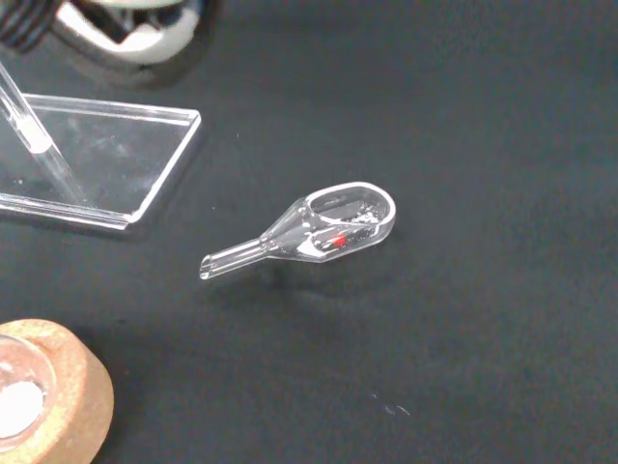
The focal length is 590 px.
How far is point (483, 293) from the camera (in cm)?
28.4
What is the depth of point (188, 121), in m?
0.40
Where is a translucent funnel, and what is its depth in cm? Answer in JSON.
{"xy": [342, 219], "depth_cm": 30.6}
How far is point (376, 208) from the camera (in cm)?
31.2
